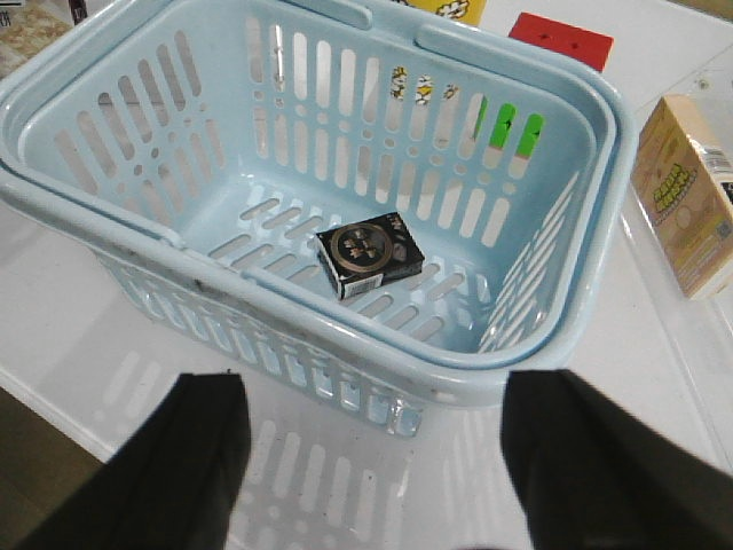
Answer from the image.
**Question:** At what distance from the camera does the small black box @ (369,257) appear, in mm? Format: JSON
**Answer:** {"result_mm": 437}

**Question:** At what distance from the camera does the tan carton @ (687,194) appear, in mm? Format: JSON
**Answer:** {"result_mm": 453}

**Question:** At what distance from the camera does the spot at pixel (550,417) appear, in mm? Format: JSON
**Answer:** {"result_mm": 98}

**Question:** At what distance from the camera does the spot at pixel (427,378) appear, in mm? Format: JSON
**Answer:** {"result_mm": 220}

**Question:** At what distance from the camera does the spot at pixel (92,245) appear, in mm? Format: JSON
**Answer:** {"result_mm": 268}

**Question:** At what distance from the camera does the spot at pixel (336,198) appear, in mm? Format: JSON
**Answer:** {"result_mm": 493}

